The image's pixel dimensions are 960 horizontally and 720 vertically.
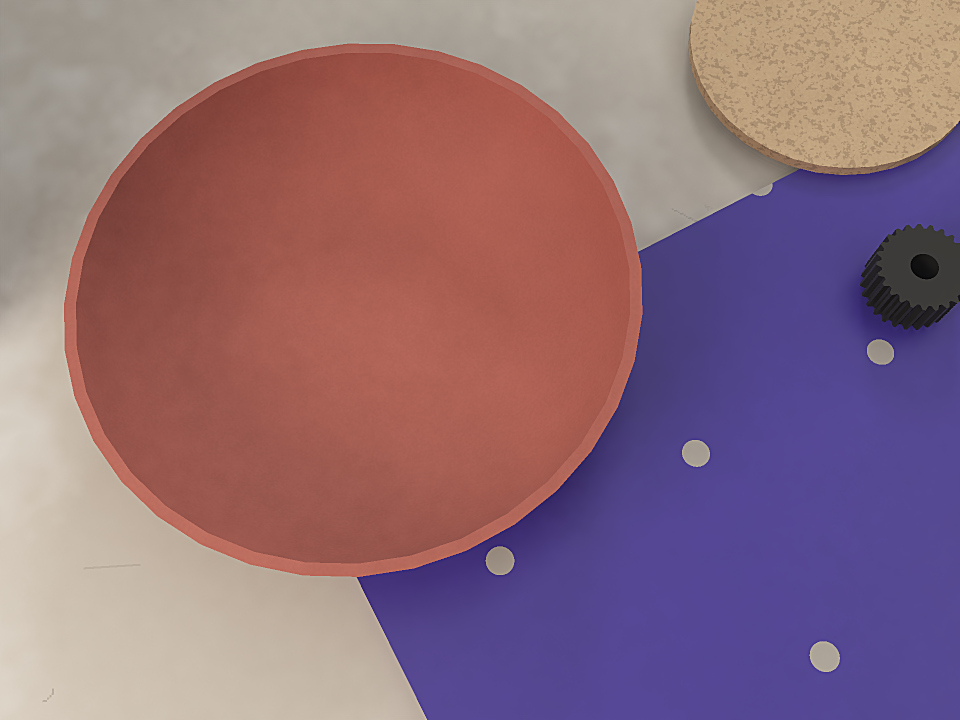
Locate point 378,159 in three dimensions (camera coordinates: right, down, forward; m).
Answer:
(-0.029, -0.058, 0.306)

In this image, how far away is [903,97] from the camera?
0.316 m

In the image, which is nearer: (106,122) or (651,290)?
(651,290)

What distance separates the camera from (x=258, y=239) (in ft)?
0.995

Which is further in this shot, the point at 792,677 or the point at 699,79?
the point at 699,79

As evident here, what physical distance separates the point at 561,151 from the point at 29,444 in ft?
0.545

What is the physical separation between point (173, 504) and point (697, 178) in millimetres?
175

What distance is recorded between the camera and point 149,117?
328 millimetres

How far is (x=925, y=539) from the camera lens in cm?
27.5

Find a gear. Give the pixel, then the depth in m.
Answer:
(913, 277), 0.285 m

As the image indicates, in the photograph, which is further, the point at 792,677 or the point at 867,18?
the point at 867,18

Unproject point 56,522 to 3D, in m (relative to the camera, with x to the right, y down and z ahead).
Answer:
(-0.114, 0.044, 0.285)

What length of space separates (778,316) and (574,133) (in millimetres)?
77

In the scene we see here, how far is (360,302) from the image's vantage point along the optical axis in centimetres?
29.8

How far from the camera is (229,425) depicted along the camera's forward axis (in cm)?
28.3

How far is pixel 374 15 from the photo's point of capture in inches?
13.34

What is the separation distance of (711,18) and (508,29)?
0.063m

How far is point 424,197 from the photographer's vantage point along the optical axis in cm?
30.6
